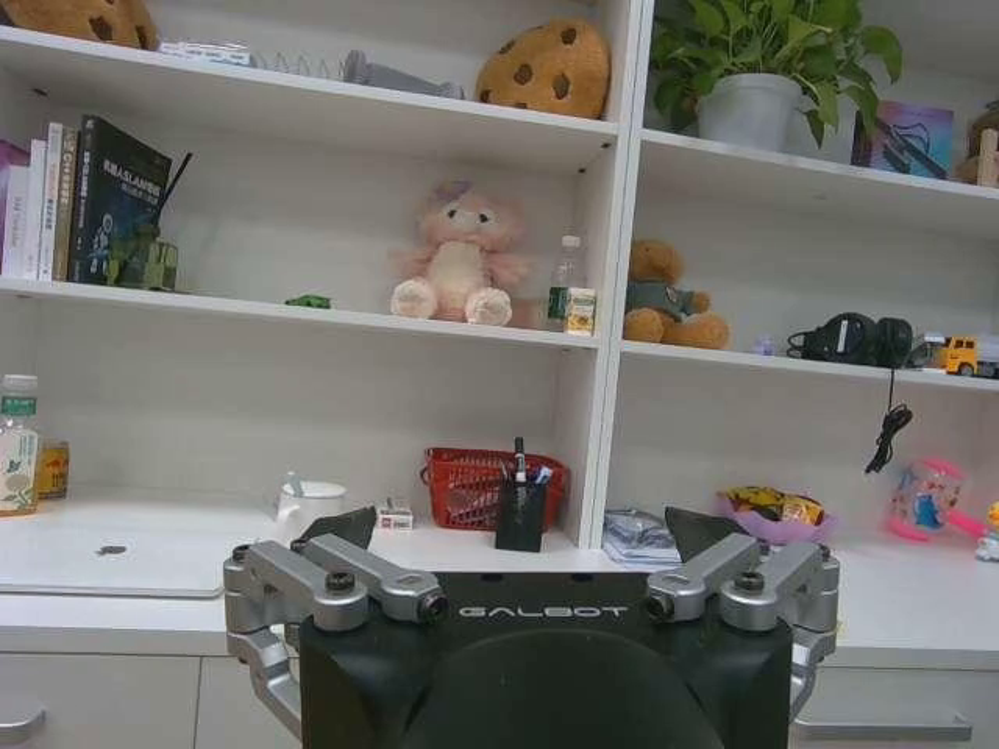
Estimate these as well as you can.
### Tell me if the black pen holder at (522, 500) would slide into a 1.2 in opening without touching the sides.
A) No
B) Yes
A

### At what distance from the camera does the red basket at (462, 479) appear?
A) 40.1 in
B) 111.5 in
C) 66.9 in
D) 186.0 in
A

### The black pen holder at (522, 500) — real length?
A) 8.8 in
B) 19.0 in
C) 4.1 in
C

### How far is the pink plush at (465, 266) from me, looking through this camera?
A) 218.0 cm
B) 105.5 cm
B

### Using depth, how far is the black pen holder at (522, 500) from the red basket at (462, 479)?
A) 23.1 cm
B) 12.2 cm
B

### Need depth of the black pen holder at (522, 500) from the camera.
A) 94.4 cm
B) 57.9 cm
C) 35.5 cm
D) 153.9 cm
A

